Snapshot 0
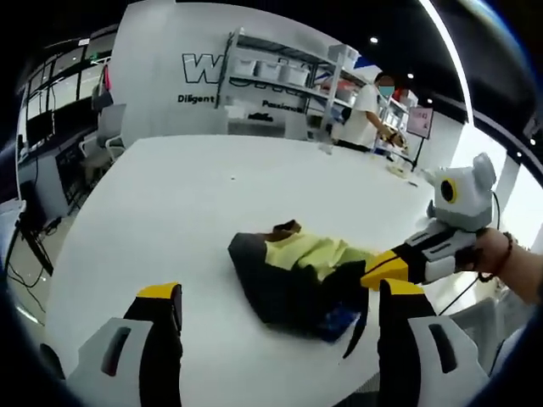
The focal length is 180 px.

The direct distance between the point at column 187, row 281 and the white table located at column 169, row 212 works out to 191 mm.
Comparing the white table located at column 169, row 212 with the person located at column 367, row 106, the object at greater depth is the person.
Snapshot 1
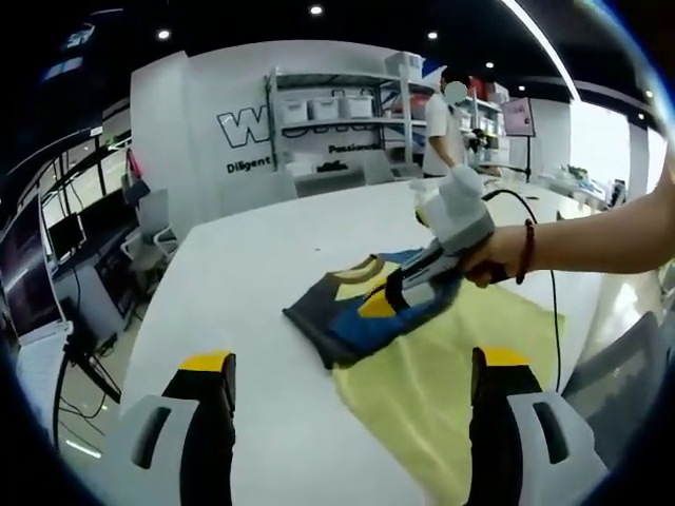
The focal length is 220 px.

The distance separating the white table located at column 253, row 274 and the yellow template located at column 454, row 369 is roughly 451 mm.
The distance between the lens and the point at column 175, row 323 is 349 mm.
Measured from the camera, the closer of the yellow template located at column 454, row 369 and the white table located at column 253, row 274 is the yellow template.
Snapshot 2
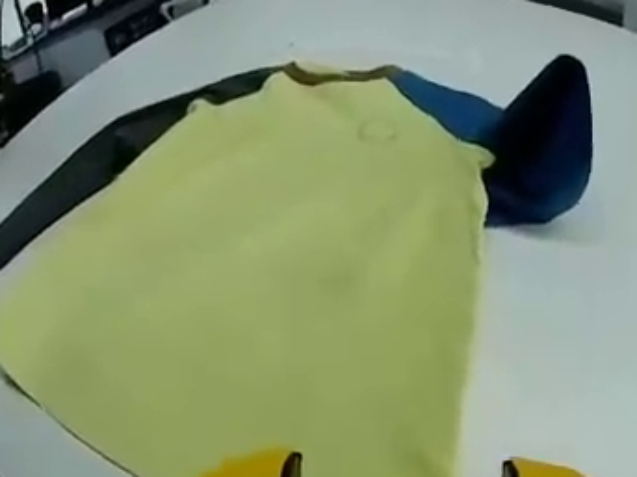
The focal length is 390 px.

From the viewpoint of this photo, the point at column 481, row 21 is 599 mm away.
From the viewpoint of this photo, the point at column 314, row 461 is 154 mm away.
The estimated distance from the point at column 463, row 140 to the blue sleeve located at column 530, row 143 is 71 mm.
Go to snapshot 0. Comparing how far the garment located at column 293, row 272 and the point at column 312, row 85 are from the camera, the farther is the point at column 312, row 85.
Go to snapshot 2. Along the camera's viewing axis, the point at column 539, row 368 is 167 mm out.
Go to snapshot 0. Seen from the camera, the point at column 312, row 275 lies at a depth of 220 mm.
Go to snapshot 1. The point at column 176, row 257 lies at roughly 629 mm from the camera.
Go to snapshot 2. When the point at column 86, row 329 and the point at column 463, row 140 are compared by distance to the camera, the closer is the point at column 86, row 329.
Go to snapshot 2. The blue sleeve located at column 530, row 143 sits 224 mm from the camera.
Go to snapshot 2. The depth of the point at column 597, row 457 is 128 mm.
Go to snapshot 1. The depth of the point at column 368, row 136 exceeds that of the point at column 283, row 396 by 2617 mm.
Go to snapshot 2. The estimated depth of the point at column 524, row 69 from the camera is 425 mm.
